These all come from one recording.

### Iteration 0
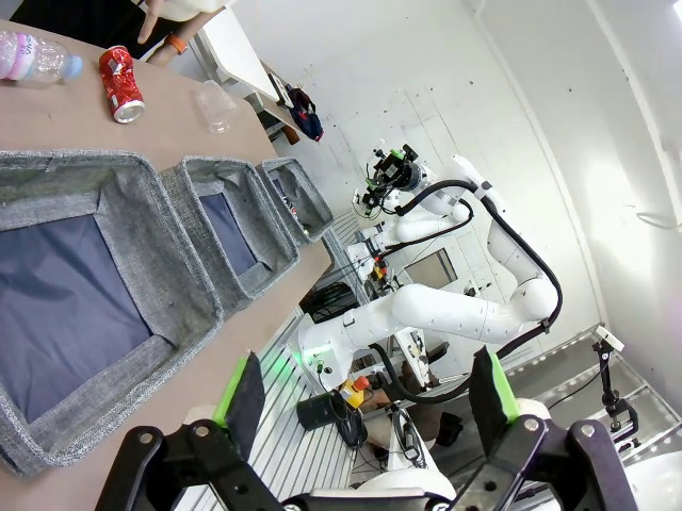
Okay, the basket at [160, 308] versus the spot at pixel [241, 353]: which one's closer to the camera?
The basket at [160, 308].
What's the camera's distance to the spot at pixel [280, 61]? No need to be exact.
3284 millimetres.

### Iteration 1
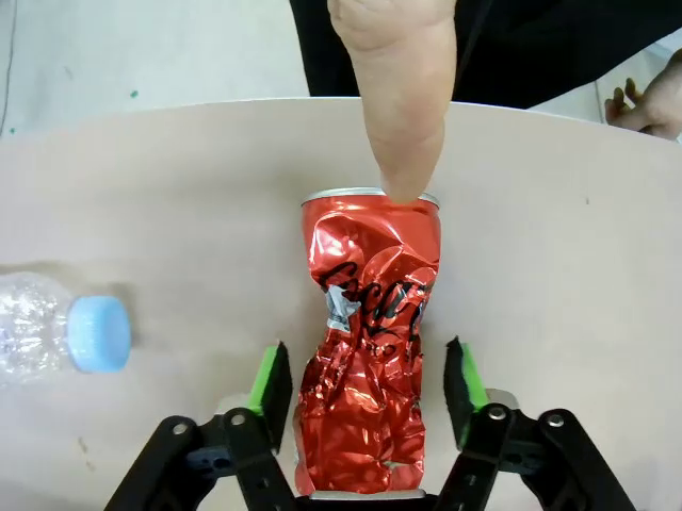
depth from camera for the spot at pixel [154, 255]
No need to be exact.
161 millimetres.
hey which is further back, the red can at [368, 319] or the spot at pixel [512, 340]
The spot at pixel [512, 340].
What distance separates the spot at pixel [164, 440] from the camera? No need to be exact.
88 millimetres.
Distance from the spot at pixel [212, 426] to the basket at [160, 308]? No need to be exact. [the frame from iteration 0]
370 millimetres.
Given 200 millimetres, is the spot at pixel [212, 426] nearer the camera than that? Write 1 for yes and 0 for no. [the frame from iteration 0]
1
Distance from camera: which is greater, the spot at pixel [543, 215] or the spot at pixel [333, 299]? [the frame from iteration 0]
The spot at pixel [543, 215].
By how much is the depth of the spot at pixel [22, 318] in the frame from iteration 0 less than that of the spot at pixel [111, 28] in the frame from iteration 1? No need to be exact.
709 millimetres.
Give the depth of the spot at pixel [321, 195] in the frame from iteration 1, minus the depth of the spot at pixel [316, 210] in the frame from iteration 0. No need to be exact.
-965 millimetres.
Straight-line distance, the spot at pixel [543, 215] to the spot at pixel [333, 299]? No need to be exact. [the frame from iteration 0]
2342 millimetres.
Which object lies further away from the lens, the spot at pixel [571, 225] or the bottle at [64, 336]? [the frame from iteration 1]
The spot at pixel [571, 225].
